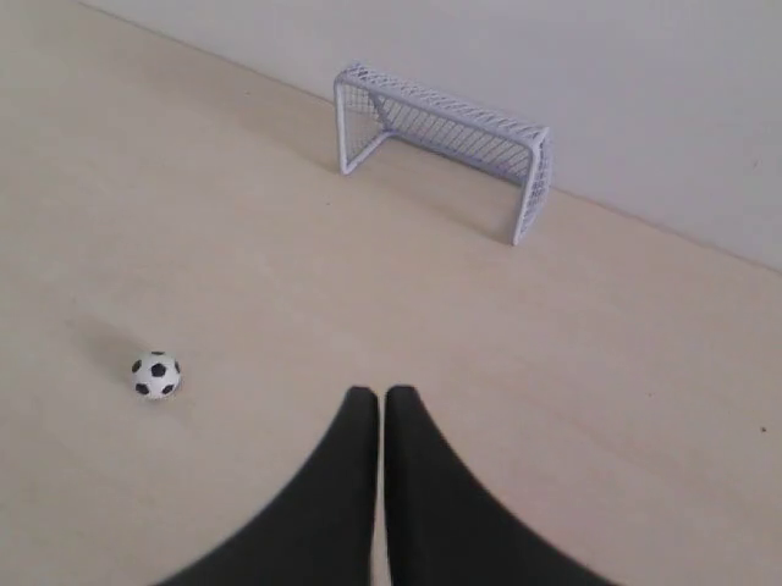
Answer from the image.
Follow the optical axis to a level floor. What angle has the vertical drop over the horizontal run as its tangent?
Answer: 52 deg
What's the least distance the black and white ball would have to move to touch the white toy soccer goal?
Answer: 0.26 metres
